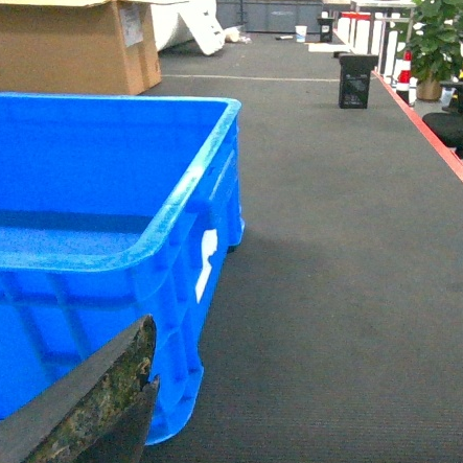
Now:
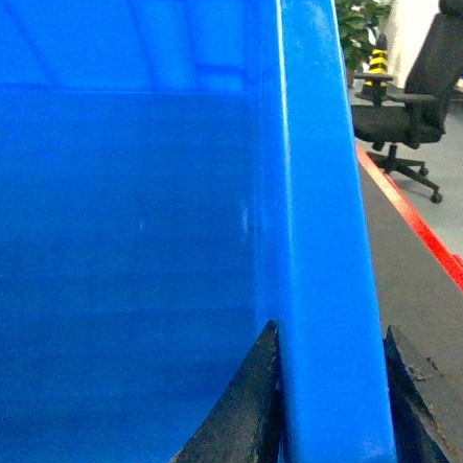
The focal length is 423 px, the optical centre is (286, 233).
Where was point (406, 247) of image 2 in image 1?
[456, 200]
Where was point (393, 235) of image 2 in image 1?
[446, 191]
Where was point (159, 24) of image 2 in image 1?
out of view
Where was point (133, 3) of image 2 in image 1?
out of view
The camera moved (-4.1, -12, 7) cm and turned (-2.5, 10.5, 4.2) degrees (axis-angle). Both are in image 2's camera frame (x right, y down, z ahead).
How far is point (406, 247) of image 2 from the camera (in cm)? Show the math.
Match in image 1: (456, 200)
Lens distortion: small
Without the rotation = (456, 200) rotated by (2.5, -10.5, -4.2) degrees = (369, 175)
Disparity in y = 175 − 247 = -72 px
Pixels from centre = 175 − 233 = -58 px
Depth = (focal length × move down − pixels from centre × move ahead) ÷ disparity = (423 × (-12) − (-58) × 7) ÷ (-72) = (-5076 − (-406)) ÷ (-72) = -4670 ÷ (-72) = 64.9 cm
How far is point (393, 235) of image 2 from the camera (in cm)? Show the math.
Match in image 1: (446, 191)
Lens distortion: small
Without the rotation = (446, 191) rotated by (2.5, -10.5, -4.2) degrees = (359, 166)
Disparity in y = 166 − 235 = -69 px
Pixels from centre = 166 − 233 = -67 px
Depth = (focal length × move down − pixels from centre × move ahead) ÷ disparity = (423 × (-12) − (-67) × 7) ÷ (-69) = (-5076 − (-469)) ÷ (-69) = -4607 ÷ (-69) = 66.8 cm
